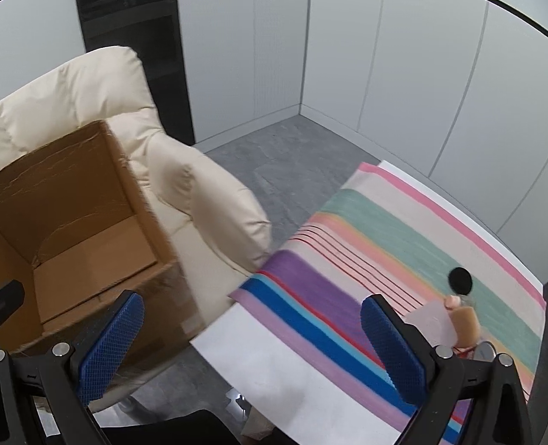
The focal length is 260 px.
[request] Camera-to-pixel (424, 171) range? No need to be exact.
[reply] 1144 mm
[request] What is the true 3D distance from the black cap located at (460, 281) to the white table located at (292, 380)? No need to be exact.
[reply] 324 mm
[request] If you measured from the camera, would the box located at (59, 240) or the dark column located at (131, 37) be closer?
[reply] the box
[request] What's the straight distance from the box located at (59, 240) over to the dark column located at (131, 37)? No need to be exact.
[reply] 761 mm
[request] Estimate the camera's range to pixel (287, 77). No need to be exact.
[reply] 1325 mm
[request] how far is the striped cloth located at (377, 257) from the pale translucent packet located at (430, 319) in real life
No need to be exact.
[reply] 134 mm
